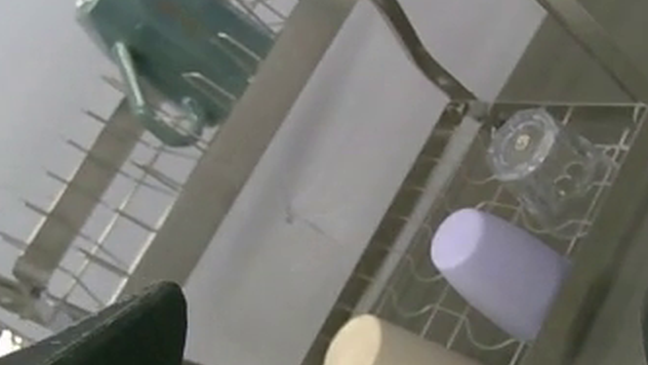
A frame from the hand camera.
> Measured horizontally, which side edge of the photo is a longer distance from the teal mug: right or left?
right
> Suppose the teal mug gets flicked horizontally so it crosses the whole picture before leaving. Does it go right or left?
right
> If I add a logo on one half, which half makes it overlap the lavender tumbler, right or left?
right
